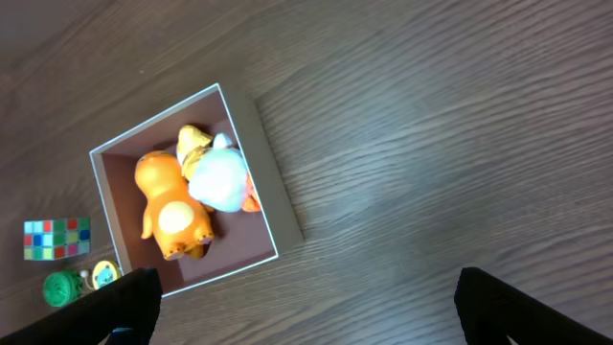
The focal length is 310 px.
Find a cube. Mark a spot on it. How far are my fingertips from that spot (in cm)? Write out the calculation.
Where the fingertips would meet: pixel (303, 285), depth ≈ 9.5 cm
Cube: pixel (56, 238), depth ≈ 43.9 cm
Ahead = object depth − fingertip depth = 43.9 − 9.5 = 34.4 cm
Right of the fingertips ≈ -35.3 cm
Down from the fingertips ≈ 6.1 cm
Straight-line distance = √(ahead² + right² + down²) = √(34.4² + (-35.3)² + 6.1²) = 49.7 cm
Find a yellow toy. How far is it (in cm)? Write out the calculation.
Location: (175, 218)
Edge pixels: (168, 154), (180, 255)
Size in the image = √((180 − 168)² + (255 − 154)²) = 102 px
Real size ≈ 13.0 cm
Depth = focal length × real size ÷ size in the image = 310 × 13.0 ÷ 102 = 39.5 cm
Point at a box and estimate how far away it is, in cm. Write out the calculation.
Location: (259, 235)
Edge pixels: (108, 222), (274, 160)
Size in the image = √((274 − 108)² + (222 − 160)²) = 177 px
Real size ≈ 21.3 cm
Depth = focal length × real size ÷ size in the image = 310 × 21.3 ÷ 177 = 37.3 cm
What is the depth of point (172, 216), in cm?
36.9
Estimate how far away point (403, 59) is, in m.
0.366
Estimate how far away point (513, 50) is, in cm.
33.4
